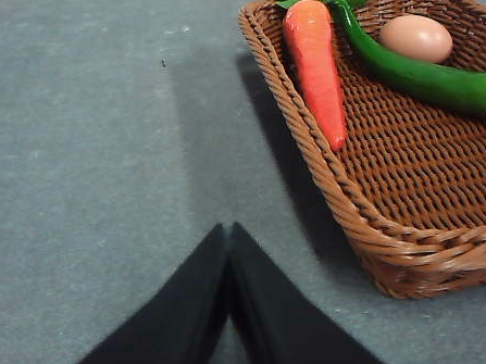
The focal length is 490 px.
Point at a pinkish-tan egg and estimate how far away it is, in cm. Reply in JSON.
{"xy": [414, 36], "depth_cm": 40.5}
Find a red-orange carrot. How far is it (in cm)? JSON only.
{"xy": [309, 20], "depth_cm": 38.5}
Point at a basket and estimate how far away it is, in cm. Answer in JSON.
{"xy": [446, 201], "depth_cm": 29.3}
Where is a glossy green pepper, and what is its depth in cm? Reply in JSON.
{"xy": [480, 95], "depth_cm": 33.8}
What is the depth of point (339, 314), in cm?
24.4
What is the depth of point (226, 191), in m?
0.323
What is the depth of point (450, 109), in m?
0.363
